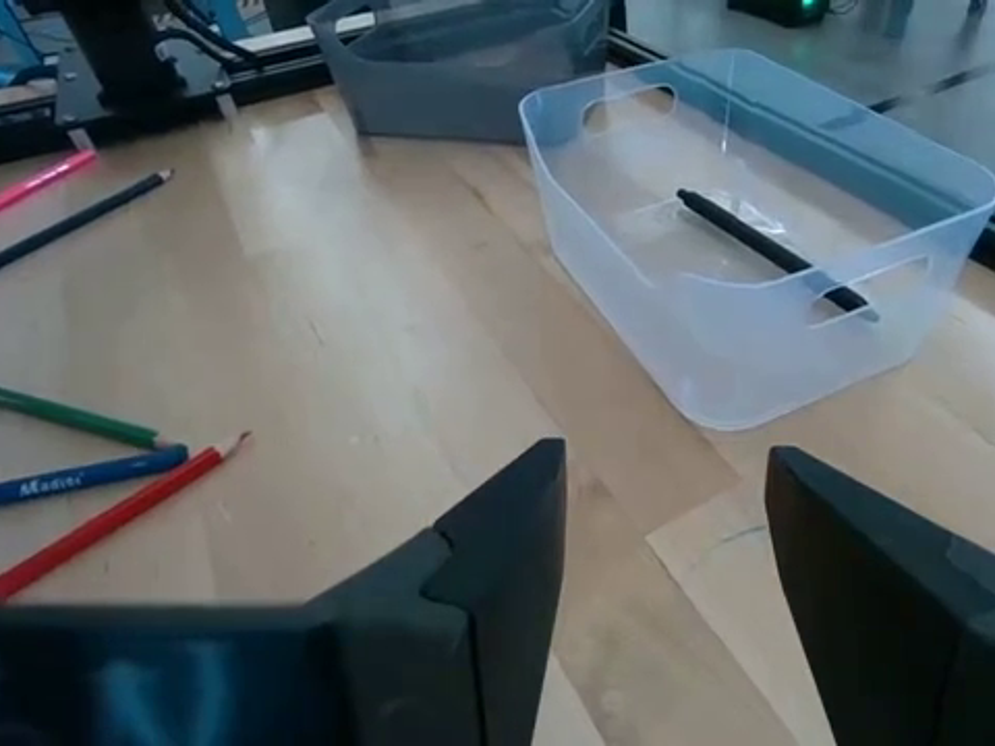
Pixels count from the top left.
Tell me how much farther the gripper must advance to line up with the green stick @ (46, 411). Looking down the gripper's axis, the fingertips are behind the green stick @ (46, 411) by 180mm.
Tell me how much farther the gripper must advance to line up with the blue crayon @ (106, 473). Looking down the gripper's axis, the fingertips are behind the blue crayon @ (106, 473) by 144mm.
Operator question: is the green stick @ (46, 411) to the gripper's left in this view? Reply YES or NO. YES.
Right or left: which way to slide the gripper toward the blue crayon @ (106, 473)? To center on the blue crayon @ (106, 473), the arm must translate left.
